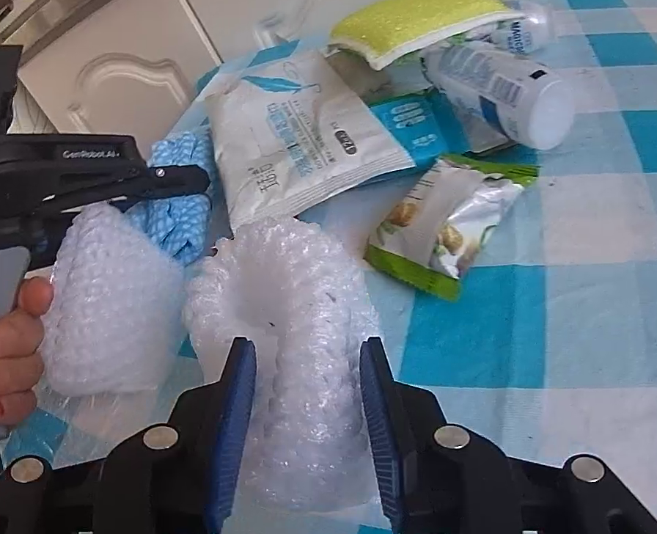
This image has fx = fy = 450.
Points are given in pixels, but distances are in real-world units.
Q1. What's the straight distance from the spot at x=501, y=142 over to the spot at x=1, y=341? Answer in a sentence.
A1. From the spot at x=501, y=142 to the spot at x=1, y=341 it is 25.8 cm.

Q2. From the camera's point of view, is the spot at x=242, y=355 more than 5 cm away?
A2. Yes

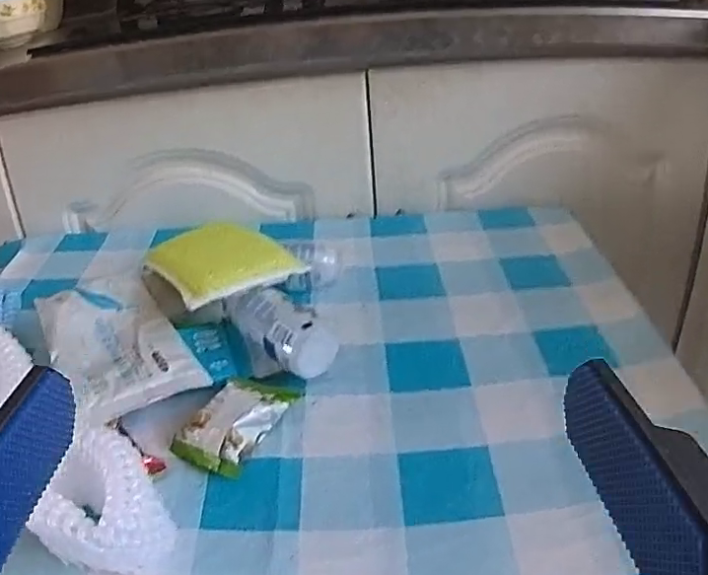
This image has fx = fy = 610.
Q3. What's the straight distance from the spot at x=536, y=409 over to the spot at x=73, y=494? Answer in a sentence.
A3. From the spot at x=536, y=409 to the spot at x=73, y=494 it is 28.4 cm.

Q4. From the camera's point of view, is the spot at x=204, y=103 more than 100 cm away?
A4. No

